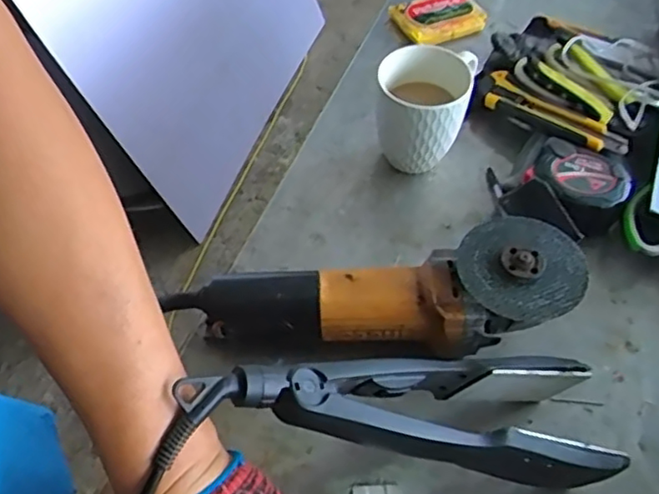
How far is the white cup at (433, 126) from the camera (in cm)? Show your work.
Endpoints: (421, 44), (421, 173)
Real size ≈ 12.5 cm
Apparent size = 173 - 44 = 129 px
Focal length ≈ 620 px
Distance = focal length * real size / apparent size = 620 * 12.5 / 129 = 60.1 cm
